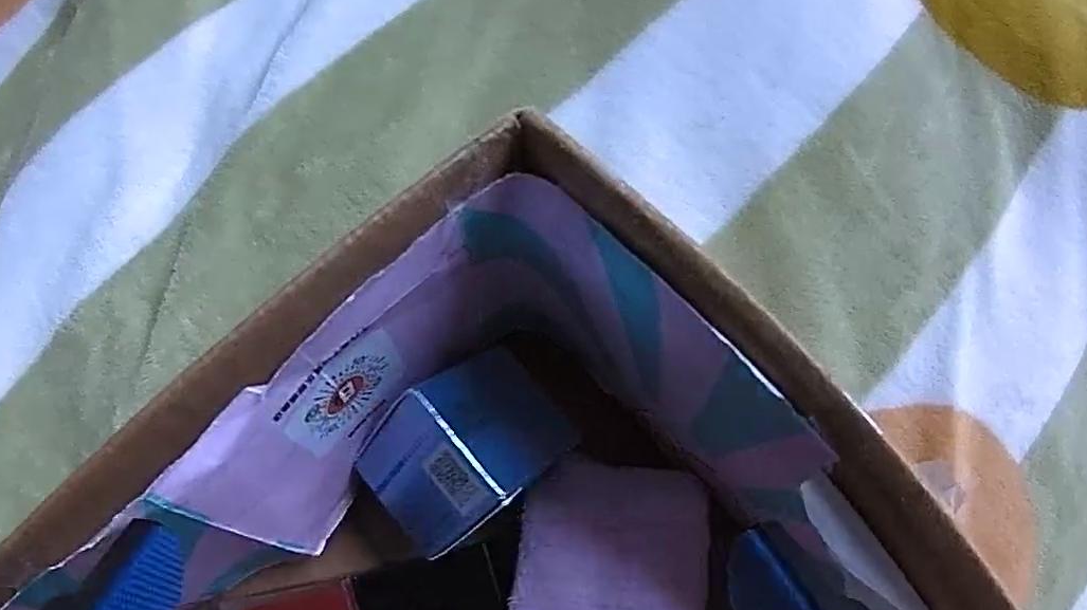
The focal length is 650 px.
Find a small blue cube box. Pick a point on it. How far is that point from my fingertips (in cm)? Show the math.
Where the fingertips would meet: at (457, 521), depth: about 12.9 cm
Small blue cube box: at (471, 435), depth: about 15.9 cm
Ahead = object depth - fingertip depth = 15.9 - 12.9 = 3.0 cm
Right of the fingertips: about 0.4 cm
Down from the fingertips: about -1.4 cm
Total distance = sqrt(ahead^2 + right^2 + down^2) = sqrt(3.0^2 + 0.4^2 + (-1.4)^2) = 3.3 cm
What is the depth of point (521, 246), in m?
0.14
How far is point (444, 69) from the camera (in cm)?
21.3
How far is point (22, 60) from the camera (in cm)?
23.4
